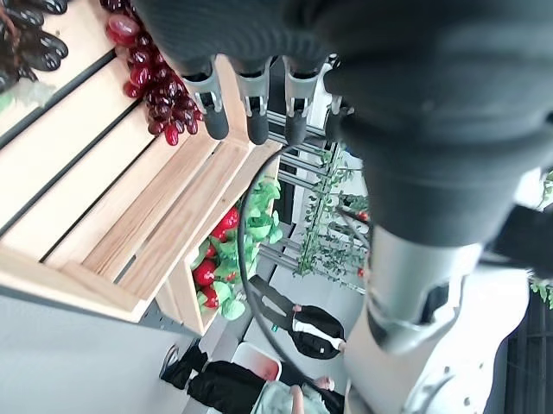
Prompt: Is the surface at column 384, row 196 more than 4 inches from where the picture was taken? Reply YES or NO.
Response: NO

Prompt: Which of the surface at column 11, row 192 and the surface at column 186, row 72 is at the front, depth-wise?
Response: surface at column 186, row 72

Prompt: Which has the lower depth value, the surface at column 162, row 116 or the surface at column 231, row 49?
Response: surface at column 231, row 49

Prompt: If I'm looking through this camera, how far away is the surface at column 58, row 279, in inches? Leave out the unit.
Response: 9.4

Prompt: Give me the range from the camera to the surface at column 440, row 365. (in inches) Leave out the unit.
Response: 5.2

